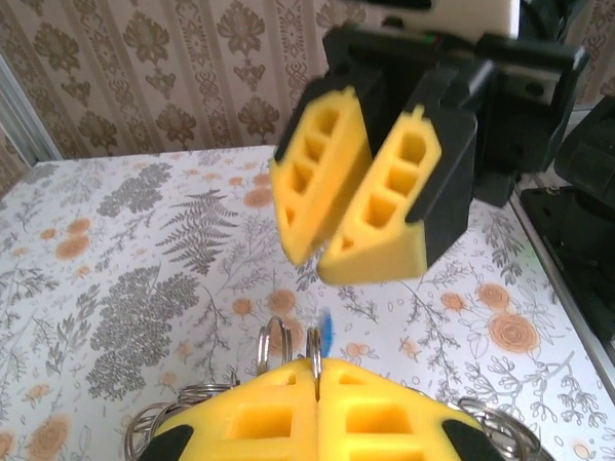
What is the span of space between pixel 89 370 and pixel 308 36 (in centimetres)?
49.5

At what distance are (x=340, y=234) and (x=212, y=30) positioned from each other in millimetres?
542

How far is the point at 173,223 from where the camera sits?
19.99 inches

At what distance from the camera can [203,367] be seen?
1.155 feet

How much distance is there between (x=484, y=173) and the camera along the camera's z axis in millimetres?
163

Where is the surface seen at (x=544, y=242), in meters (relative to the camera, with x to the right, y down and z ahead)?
(0.249, 0.013, 0.415)

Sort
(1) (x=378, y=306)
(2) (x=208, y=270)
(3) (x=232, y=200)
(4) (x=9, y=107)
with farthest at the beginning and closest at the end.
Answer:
(4) (x=9, y=107) → (3) (x=232, y=200) → (2) (x=208, y=270) → (1) (x=378, y=306)

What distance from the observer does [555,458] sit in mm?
271

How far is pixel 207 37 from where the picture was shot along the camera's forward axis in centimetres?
57.6

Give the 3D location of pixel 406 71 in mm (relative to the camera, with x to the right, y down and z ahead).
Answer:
(36, -58, 146)

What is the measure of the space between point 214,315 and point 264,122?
377 mm

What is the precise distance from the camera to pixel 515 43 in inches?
5.22

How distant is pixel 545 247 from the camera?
41.1 centimetres

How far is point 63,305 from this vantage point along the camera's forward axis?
423 mm

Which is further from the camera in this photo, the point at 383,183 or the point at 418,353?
the point at 418,353

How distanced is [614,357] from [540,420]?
0.09 metres

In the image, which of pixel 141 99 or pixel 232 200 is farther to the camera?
pixel 141 99

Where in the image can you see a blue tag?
(324, 334)
